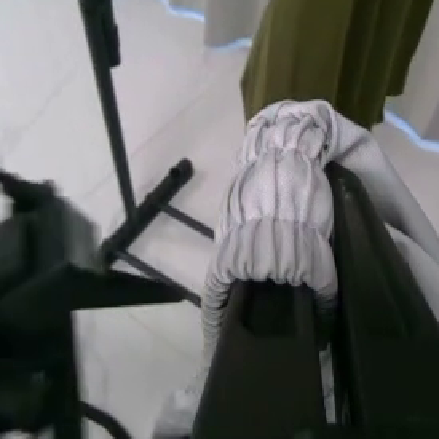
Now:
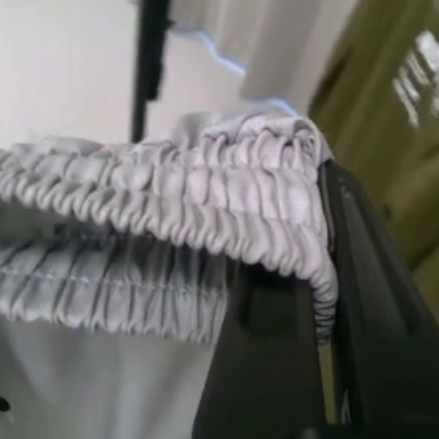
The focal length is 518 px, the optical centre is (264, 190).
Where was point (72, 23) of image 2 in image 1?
[19, 4]
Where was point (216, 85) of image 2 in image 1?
[182, 39]
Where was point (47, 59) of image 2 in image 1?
[2, 49]
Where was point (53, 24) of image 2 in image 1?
[0, 11]
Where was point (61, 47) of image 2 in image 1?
[14, 32]
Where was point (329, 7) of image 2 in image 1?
out of view
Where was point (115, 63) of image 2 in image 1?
[73, 36]
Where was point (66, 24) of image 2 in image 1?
[13, 8]
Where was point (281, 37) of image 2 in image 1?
out of view
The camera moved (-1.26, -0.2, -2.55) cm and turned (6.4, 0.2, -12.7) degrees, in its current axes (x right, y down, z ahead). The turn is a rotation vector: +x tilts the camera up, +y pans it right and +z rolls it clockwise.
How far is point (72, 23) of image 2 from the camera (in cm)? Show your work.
Same point in image 1: (19, 4)
Lens distortion: small
Corrected for the turn = (19, 4) rotated by (-6.4, -0.2, 12.7) degrees = (65, 19)
Parallax in x = 65 - 72 = -7 px, too small to triangulate
Depth by eye ~ 156.4 cm
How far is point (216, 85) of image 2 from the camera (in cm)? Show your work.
Same point in image 1: (182, 39)
Lens distortion: small
Corrected for the turn = (182, 39) rotated by (-6.4, -0.2, 12.7) degrees = (210, 86)
Parallax in x = 210 - 216 = -6 px, too small to triangulate
Depth by eye ~ 154.3 cm
